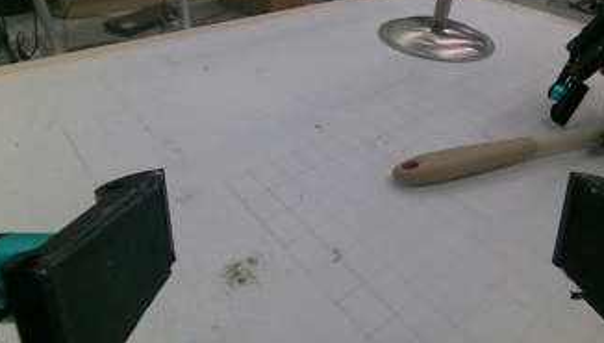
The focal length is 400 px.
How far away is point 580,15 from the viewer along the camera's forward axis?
8.556 feet

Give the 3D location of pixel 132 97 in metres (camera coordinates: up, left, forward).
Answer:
(0.067, 0.153, 0.369)

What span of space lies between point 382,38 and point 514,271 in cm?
35.7

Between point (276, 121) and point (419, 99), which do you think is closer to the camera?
point (276, 121)

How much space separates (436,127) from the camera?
34.6 cm

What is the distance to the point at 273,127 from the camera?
13.31 inches

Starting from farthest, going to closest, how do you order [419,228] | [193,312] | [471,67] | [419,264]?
[471,67]
[419,228]
[419,264]
[193,312]

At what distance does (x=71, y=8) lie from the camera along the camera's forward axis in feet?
7.04

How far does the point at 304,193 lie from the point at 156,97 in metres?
0.18

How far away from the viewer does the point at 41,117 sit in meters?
0.34

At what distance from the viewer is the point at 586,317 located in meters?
0.21

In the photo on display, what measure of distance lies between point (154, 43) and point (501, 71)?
398 millimetres

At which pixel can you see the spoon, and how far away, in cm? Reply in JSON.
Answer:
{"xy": [486, 154], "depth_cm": 29.0}

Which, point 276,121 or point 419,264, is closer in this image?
point 419,264

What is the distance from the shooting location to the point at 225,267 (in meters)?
0.23

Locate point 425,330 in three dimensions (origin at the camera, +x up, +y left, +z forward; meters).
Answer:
(-0.080, -0.062, 0.199)

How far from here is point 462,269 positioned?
22.8 centimetres

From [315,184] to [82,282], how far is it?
0.733 feet
